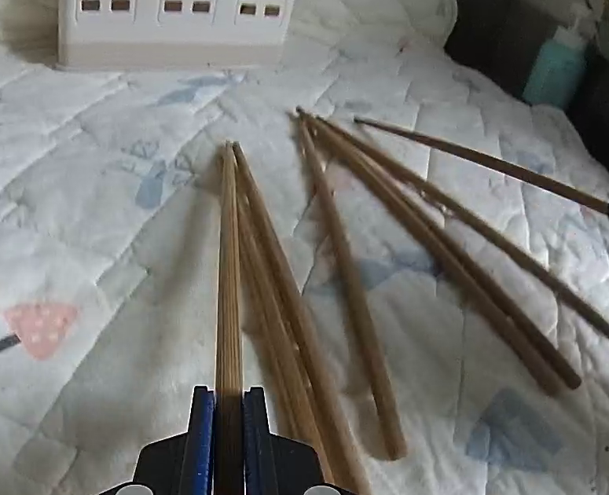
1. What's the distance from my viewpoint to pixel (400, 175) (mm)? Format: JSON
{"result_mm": 298}
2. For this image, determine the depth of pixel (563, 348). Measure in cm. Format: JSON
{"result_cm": 22}
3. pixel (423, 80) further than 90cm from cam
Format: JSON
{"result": false}
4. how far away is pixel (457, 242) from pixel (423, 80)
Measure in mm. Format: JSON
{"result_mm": 282}
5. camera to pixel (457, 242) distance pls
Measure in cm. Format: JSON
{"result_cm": 26}
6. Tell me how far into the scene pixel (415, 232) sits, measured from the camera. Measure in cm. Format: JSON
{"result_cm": 25}
